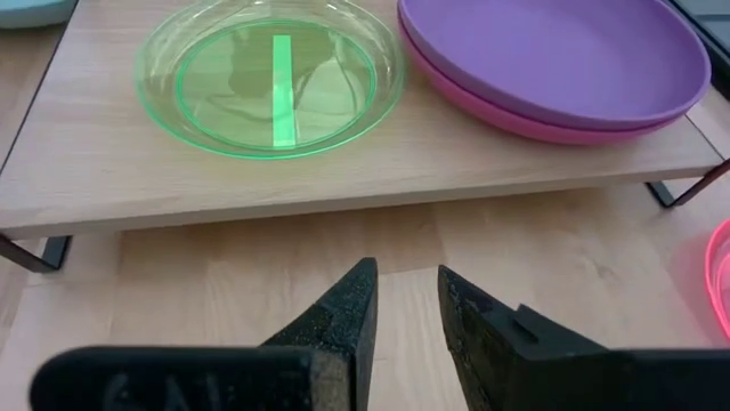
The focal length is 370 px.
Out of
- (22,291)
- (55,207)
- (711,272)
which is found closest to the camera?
(55,207)

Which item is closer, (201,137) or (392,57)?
(201,137)

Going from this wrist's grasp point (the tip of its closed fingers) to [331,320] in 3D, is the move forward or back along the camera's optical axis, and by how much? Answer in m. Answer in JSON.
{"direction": "back", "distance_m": 0.041}

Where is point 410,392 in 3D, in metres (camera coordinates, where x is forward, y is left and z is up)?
(0.182, -0.021, -0.091)

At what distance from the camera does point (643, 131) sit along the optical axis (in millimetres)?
191

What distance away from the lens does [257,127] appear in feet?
0.680

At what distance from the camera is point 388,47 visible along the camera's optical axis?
247mm

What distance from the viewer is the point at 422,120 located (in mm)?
219

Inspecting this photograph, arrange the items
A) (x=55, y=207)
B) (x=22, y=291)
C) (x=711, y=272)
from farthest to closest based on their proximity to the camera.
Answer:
(x=711, y=272)
(x=22, y=291)
(x=55, y=207)

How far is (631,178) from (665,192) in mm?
71

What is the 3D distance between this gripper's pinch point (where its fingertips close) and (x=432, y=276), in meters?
0.111

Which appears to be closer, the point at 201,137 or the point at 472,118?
the point at 201,137

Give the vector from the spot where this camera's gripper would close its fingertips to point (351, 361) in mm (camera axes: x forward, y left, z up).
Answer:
(-48, 13, -7)

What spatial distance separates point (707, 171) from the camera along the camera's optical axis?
0.733 feet

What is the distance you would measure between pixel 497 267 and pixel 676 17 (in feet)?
0.670

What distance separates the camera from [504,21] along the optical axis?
267 mm

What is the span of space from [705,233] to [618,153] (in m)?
0.098

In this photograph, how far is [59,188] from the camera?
0.177 m

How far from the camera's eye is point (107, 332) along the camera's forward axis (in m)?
0.185

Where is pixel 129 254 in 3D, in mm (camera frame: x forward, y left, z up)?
(208, 134, -26)

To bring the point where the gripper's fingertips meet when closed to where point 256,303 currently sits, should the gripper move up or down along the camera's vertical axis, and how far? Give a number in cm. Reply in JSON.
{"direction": "down", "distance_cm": 3.3}

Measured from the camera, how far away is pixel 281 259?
213 mm

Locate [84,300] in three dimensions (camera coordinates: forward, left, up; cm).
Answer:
(19.2, 14.7, -4.9)

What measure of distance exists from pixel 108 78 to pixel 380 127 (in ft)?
0.539

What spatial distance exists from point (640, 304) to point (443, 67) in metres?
0.179

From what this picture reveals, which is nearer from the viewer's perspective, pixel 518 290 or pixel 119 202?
pixel 119 202
